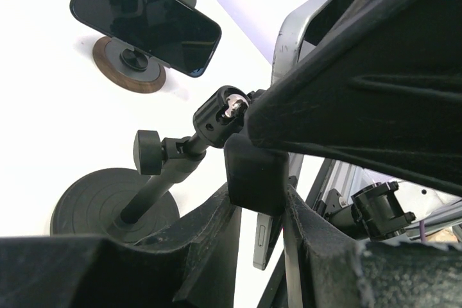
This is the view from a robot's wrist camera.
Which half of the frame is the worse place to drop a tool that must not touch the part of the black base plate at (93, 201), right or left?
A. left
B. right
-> A.
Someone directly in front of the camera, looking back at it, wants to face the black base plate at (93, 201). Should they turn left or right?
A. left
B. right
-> B.
